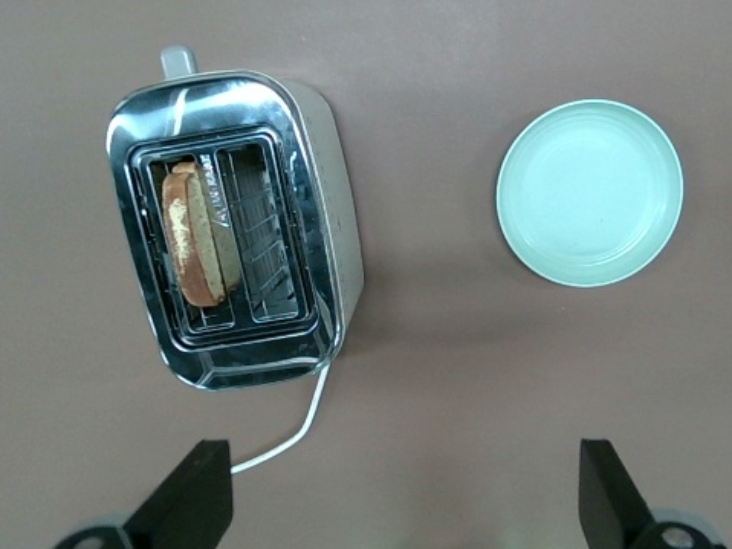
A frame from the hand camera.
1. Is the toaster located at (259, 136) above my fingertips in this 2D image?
Yes.
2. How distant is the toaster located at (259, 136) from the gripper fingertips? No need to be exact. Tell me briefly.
33 cm.
